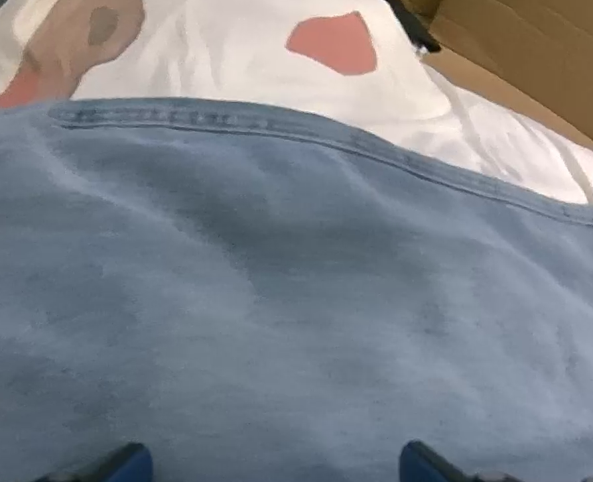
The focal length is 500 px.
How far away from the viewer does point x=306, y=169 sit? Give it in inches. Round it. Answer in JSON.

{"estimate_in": 9}

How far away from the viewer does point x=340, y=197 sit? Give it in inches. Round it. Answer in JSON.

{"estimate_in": 9}

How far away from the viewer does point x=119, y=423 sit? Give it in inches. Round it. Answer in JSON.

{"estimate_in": 6}

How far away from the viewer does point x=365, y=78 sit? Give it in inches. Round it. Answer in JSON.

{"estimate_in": 12}

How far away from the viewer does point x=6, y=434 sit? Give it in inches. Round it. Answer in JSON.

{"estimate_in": 5}

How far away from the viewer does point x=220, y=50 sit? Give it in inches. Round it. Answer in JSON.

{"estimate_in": 11}

